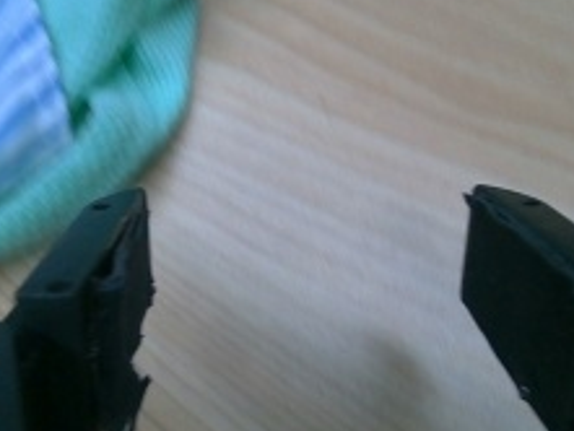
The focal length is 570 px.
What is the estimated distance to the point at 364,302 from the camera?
0.428 feet

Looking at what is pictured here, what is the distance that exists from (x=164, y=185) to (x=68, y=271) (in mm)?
73

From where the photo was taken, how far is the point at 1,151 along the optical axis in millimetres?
127

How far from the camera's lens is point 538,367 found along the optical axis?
3.14 inches

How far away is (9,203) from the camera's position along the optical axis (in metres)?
0.12

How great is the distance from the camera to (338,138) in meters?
0.15

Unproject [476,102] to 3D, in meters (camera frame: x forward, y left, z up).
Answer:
(0.159, -0.053, 0.032)

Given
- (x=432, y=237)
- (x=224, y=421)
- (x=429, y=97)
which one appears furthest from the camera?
(x=429, y=97)

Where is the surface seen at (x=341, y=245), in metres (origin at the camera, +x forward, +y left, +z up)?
(0.137, -0.013, -0.007)

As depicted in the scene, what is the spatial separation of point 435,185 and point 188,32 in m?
0.08

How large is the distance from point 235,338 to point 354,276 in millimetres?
31

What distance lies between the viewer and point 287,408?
0.12 meters

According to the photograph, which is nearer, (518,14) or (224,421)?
(224,421)

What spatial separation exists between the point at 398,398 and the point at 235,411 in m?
0.03

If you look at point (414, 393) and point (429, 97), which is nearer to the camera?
point (414, 393)

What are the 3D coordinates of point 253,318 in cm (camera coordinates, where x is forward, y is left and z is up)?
(12.7, 0.8, -2.3)

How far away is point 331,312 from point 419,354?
21 millimetres

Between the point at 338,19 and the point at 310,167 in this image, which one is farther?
the point at 338,19

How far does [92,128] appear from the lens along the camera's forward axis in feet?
0.42

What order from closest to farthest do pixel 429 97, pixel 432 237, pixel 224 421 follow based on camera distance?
pixel 224 421 < pixel 432 237 < pixel 429 97

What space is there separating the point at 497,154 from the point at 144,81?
9.6 centimetres

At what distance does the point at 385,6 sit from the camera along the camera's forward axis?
17.5 cm

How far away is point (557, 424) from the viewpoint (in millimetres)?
76
